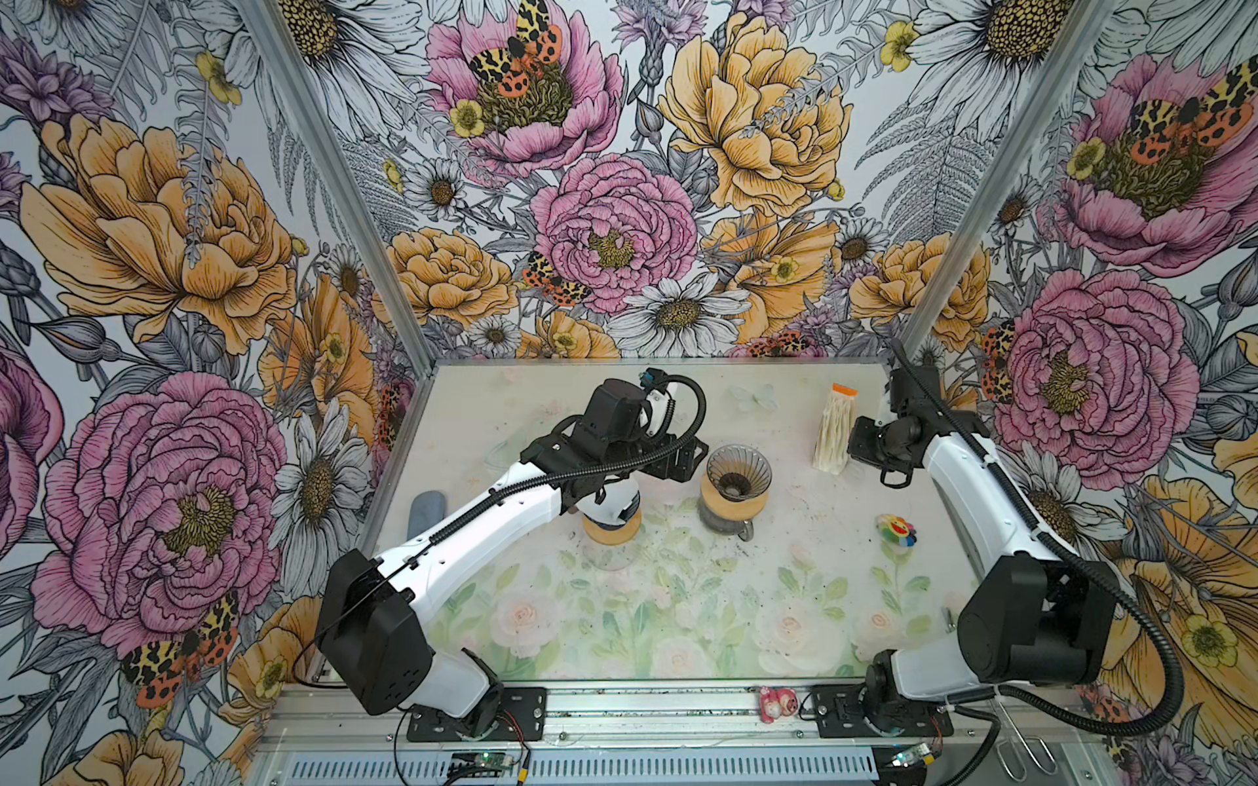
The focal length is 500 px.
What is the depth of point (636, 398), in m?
0.598
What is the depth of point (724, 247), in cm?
104.1
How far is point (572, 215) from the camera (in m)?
0.988
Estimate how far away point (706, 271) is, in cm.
108.7
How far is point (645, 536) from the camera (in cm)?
94.6
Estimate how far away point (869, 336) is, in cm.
124.2
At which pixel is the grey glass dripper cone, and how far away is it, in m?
(743, 473), 0.897 m
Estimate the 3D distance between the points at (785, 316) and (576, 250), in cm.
51.1
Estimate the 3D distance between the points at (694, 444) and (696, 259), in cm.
52.9
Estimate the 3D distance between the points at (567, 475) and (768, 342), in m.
0.846
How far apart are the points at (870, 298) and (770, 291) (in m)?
0.235
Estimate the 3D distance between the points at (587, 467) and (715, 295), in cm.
68.5
